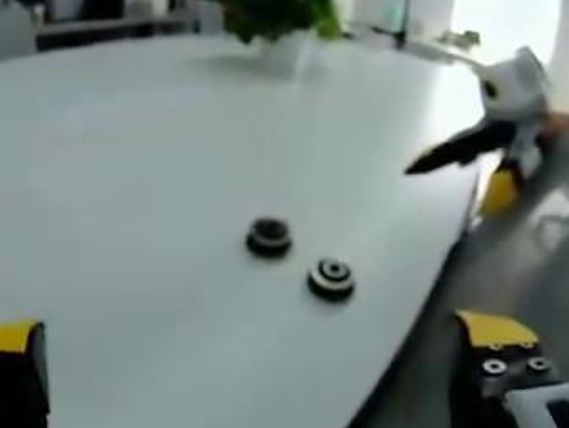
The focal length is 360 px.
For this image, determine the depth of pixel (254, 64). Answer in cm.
96.3
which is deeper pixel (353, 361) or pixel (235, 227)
pixel (235, 227)
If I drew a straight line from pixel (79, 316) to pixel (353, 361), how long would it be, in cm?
21.0
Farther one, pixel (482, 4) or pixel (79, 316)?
pixel (482, 4)
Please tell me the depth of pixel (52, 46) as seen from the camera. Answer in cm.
194.7
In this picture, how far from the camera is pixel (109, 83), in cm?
67.8
